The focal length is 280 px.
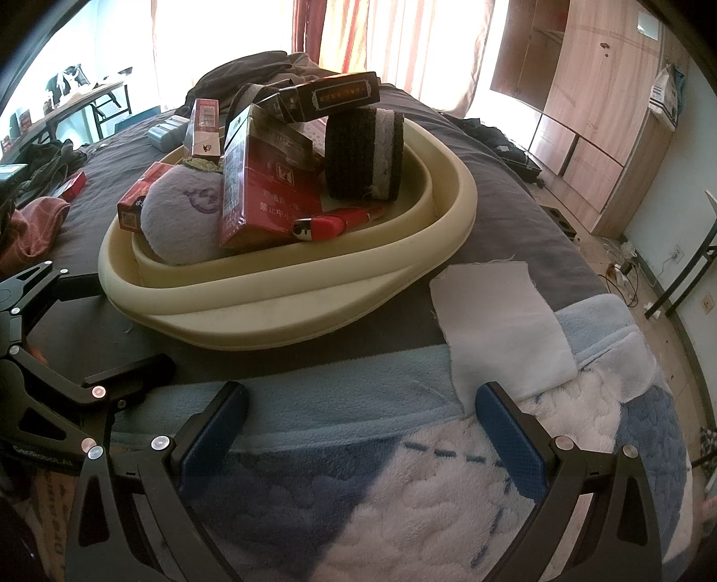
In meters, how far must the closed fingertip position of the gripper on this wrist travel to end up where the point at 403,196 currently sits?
0.12

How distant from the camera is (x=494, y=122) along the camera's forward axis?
154.9cm

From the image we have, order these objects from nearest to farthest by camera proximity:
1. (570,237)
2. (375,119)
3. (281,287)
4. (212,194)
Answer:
(281,287), (212,194), (375,119), (570,237)

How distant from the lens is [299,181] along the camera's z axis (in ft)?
0.45

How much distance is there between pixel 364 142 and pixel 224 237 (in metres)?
0.10

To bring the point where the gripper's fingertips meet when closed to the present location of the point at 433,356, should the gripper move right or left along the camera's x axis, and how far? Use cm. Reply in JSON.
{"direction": "right", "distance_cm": 3.1}

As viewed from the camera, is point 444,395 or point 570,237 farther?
point 570,237

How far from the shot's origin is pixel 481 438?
9.6 cm

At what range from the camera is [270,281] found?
9.1cm

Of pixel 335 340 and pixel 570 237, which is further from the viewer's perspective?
pixel 570 237

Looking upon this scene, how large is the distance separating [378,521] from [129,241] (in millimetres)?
192

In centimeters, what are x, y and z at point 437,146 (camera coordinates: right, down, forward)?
(4.9, -10.3, 15.2)

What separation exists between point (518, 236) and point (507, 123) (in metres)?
2.11

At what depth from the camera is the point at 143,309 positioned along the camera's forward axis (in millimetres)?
87

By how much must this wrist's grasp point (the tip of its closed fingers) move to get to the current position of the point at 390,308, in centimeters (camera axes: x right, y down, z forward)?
(1.3, -3.6, 0.5)

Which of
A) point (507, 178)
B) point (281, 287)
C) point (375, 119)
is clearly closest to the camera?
point (281, 287)

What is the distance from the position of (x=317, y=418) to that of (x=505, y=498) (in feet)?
0.27

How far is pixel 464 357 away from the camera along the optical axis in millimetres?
117

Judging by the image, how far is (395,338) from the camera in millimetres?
126

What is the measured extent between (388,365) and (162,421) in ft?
0.34

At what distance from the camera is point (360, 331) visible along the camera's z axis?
0.415 feet

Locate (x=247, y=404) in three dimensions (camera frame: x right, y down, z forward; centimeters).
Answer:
(-4.5, 3.9, 10.1)

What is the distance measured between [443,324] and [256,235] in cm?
9.4

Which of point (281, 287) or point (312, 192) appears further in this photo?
point (312, 192)

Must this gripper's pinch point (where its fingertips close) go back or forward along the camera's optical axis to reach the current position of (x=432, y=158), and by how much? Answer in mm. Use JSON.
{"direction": "forward", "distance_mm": 26}

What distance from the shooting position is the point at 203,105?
6.48 inches

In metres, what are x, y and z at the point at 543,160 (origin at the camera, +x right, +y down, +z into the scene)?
(1.151, -0.924, 1.293)
